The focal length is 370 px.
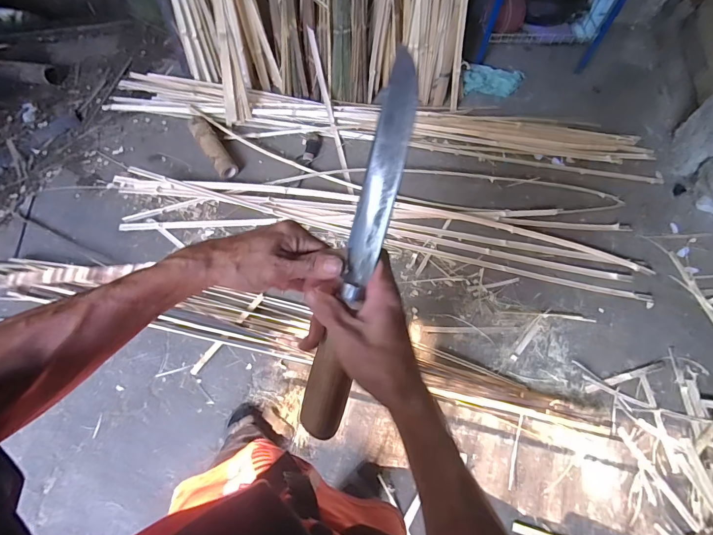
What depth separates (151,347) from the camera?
1249 millimetres

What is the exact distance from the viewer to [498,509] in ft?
3.525

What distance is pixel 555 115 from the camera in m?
1.619

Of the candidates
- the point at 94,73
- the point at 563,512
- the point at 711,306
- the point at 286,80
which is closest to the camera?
the point at 563,512

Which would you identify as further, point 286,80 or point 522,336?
point 286,80

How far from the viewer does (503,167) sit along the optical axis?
1542mm

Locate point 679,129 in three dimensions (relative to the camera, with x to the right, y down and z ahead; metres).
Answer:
(1.325, -0.567, 1.483)

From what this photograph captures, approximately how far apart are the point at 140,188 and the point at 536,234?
1.563m

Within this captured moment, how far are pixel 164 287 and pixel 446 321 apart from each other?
1116 millimetres

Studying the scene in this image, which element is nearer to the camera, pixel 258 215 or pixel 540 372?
pixel 540 372

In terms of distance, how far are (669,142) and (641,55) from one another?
0.542 meters

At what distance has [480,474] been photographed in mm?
1092

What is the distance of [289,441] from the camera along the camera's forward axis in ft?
3.796

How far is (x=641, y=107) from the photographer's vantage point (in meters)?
1.598

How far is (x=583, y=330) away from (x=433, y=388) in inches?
22.28

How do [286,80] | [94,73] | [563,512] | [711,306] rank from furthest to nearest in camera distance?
[94,73], [286,80], [711,306], [563,512]

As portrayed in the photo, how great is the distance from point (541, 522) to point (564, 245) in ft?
2.960

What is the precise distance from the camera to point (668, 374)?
3.926 feet

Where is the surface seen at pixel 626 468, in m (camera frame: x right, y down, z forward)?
(0.790, 0.584, 1.105)

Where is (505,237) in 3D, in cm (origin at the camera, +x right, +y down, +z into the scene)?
(56.2, -11.3, 139.0)

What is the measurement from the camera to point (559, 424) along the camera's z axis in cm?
113.1

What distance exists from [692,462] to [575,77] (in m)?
1.612

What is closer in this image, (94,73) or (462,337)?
(462,337)
